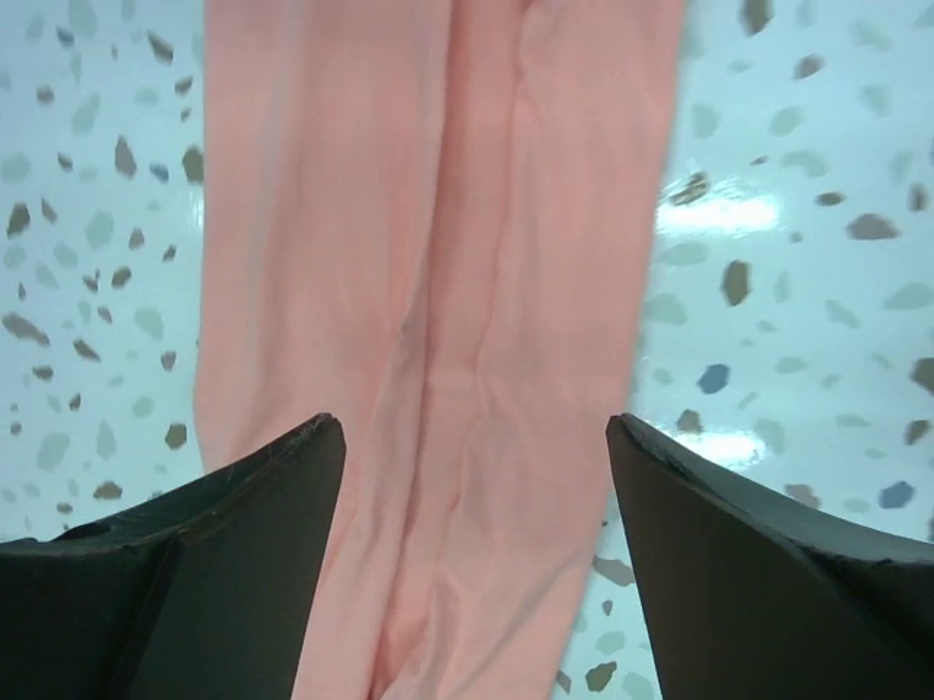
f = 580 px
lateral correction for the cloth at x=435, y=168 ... left
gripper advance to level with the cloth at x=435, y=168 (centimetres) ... 16.1
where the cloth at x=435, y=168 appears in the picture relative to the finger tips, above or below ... above
